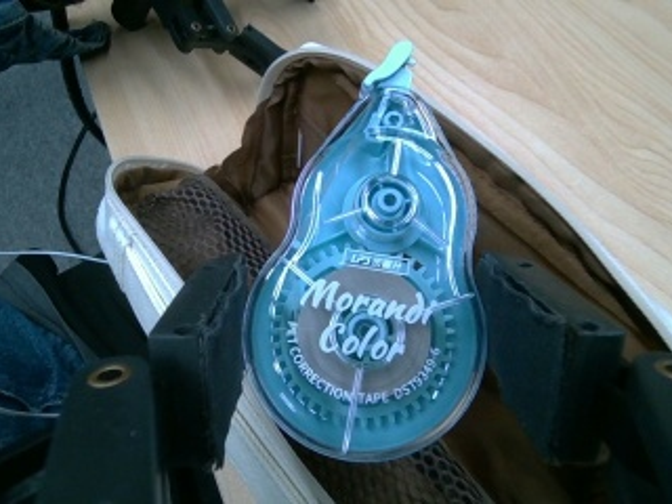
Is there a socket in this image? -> No
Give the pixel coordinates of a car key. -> No car key in view
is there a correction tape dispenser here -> Yes
